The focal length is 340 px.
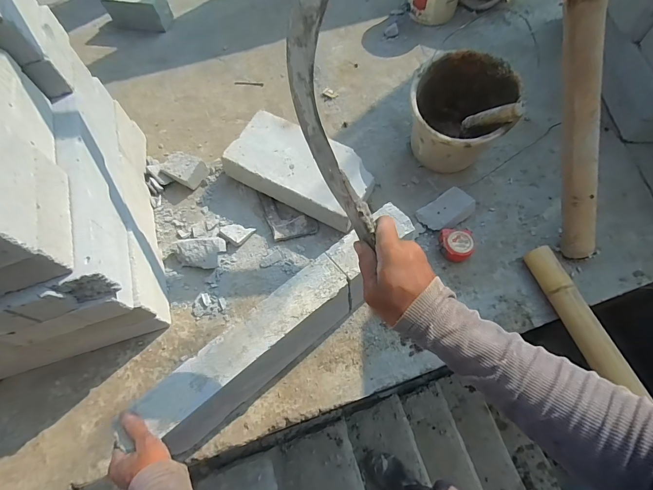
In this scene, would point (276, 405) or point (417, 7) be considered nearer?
point (276, 405)

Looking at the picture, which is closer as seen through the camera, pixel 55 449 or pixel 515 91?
pixel 55 449

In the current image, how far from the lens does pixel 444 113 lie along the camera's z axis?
950mm

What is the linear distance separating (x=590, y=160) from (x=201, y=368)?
2.776 feet

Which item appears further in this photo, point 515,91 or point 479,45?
point 479,45

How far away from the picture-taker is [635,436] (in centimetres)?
28.0

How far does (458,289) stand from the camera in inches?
31.21

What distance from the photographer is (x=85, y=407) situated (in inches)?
27.75

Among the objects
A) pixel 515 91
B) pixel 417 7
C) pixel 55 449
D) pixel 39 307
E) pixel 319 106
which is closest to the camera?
pixel 39 307

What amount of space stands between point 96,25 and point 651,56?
189.5 centimetres

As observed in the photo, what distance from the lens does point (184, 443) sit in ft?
2.172

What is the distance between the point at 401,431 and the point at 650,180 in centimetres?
109.7

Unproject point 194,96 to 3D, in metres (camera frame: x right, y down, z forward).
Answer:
(-0.430, -0.484, 1.105)

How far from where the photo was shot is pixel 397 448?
123.6cm

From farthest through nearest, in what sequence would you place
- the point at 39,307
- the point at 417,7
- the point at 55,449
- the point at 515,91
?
the point at 417,7 → the point at 515,91 → the point at 55,449 → the point at 39,307

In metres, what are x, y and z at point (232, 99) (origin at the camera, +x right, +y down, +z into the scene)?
(-0.306, -0.475, 1.102)

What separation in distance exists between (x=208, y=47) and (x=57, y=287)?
42.41 inches

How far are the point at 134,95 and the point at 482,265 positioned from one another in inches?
46.57

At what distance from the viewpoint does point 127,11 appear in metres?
1.227

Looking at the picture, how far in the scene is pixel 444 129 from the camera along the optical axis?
3.210ft

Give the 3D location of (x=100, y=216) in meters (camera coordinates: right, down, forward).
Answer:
(-0.397, -0.049, 0.596)

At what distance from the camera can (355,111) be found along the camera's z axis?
105.5 centimetres

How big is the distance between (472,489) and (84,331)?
4.915 feet
